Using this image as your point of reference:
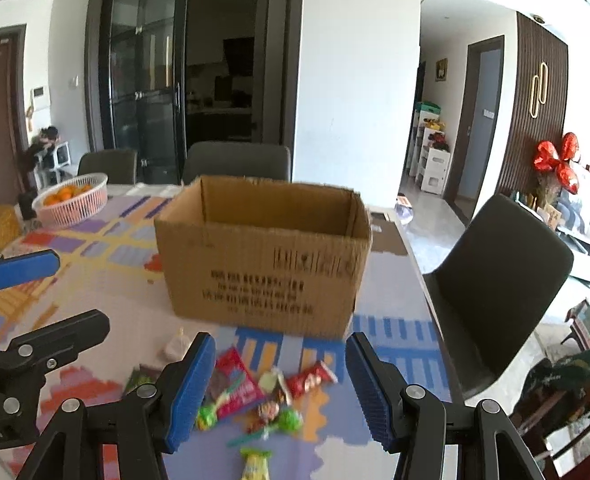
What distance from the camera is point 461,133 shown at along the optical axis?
2829 millimetres

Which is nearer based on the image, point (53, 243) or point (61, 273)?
point (61, 273)

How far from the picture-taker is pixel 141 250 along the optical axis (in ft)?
1.583

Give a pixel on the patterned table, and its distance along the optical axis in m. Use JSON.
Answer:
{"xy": [111, 277], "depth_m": 0.404}

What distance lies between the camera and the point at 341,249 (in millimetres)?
262

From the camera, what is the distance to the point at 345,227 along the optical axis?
1.344 feet

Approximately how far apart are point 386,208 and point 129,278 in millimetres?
655

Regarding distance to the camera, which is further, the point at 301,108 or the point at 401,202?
the point at 401,202

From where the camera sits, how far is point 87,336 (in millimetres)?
95

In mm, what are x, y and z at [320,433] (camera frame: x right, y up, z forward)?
(28, -193, 228)

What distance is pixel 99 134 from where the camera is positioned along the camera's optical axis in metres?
1.616

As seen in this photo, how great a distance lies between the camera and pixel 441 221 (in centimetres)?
262.8

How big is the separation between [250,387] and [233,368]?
0.031m

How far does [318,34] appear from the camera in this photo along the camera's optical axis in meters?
1.113

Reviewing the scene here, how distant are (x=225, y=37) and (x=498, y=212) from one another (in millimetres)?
3762

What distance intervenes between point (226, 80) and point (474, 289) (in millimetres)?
3793

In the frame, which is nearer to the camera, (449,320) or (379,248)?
(379,248)

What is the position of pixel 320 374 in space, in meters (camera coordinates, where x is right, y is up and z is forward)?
(0.029, -0.145, 0.275)
